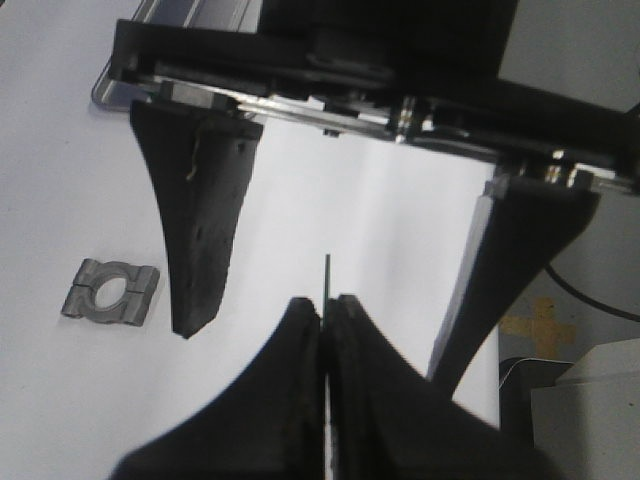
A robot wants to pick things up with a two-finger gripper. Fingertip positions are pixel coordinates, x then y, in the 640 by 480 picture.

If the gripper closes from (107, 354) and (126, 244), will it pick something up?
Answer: Yes

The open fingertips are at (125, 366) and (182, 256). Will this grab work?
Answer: No

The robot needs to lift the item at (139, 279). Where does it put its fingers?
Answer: [[95, 341], [131, 251]]

